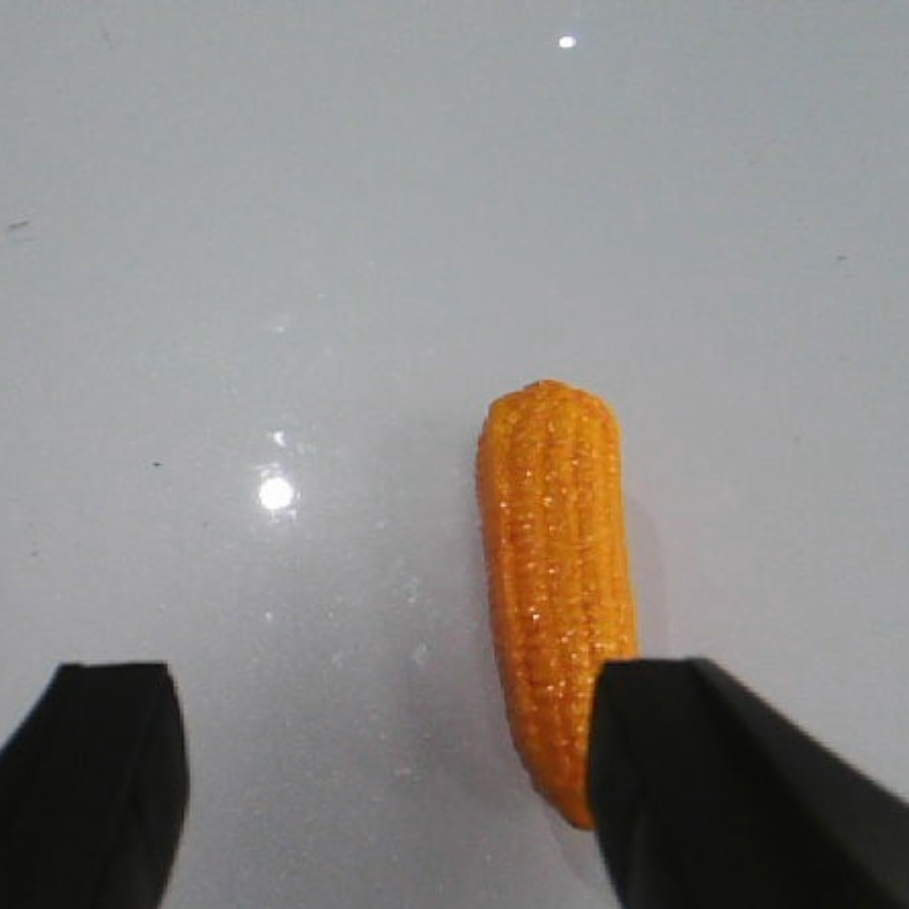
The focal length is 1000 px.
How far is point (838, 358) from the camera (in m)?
0.360
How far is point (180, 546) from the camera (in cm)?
36.2
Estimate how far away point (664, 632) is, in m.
0.320
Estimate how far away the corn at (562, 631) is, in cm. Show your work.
True span ≈ 13.4 cm
Edges: (541, 383), (579, 827)
Span in the image = √((579 - 541)² + (827 - 383)²) = 446 px
Depth = focal length · true span / span in the image = 1000 · 13.4 / 446 = 30.0 cm
